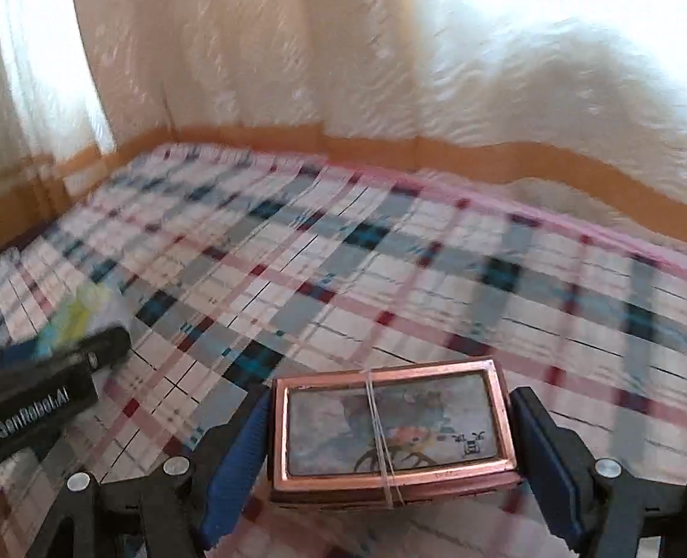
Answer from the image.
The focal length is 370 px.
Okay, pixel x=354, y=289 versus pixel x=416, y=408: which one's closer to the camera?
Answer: pixel x=416, y=408
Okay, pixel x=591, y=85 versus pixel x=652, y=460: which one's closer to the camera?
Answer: pixel x=652, y=460
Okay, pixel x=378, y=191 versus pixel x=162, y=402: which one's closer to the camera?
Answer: pixel x=162, y=402
